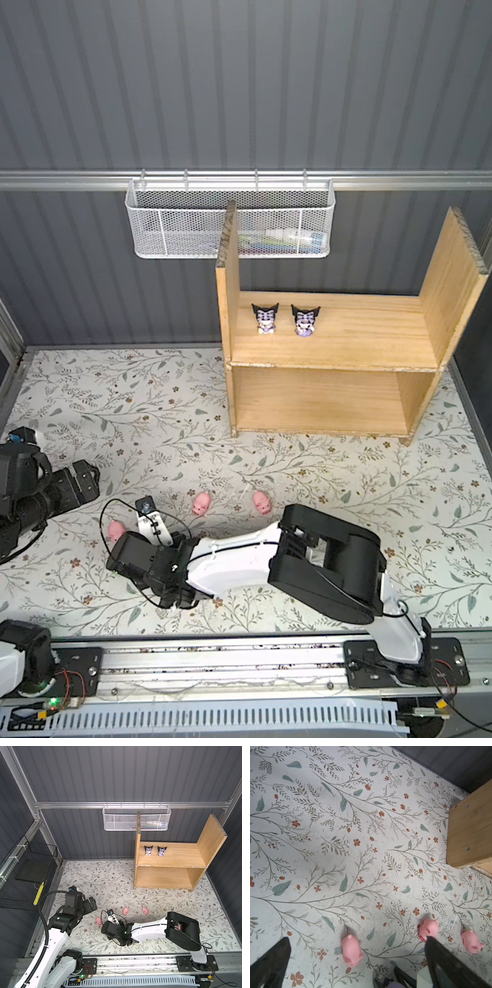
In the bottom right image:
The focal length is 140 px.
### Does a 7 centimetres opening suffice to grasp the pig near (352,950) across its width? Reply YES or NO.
YES

